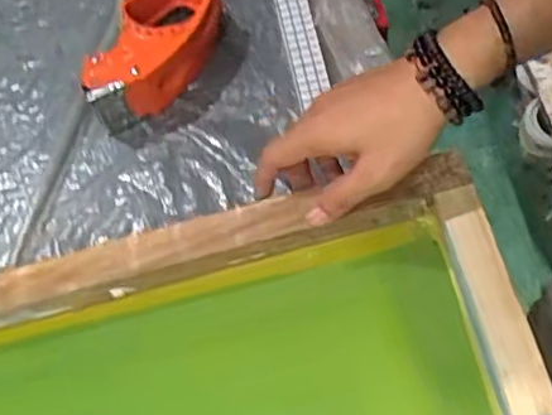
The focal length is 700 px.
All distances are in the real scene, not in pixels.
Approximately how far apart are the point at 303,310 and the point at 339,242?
0.06 metres

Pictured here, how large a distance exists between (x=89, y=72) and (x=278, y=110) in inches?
6.68

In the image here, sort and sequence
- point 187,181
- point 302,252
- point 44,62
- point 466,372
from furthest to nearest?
point 44,62
point 187,181
point 302,252
point 466,372

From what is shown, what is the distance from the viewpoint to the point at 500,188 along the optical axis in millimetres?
1387

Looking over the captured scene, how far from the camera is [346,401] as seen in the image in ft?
1.59

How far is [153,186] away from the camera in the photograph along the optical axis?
0.62m

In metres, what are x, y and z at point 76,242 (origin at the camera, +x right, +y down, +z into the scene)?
(-0.171, 0.030, 0.612)

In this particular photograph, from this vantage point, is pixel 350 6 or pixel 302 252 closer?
pixel 302 252

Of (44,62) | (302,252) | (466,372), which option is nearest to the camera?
(466,372)

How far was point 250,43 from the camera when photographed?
68.7cm

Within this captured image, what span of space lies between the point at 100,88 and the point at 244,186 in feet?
0.48

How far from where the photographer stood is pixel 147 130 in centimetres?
64.5

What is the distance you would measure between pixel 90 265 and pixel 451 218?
0.26m

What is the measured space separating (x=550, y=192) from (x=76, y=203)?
125.0cm

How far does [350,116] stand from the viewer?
45.8 centimetres

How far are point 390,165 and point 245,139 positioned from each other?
0.21 metres

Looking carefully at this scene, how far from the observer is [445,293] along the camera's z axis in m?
0.51

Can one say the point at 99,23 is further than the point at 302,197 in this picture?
Yes

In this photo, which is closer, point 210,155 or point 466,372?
point 466,372

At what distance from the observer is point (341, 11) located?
0.67 m

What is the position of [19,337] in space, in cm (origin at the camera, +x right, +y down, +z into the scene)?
(-19.8, 10.1, 55.7)

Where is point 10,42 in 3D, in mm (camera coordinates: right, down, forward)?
(-269, -169, 720)

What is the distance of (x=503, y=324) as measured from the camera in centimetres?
44.6
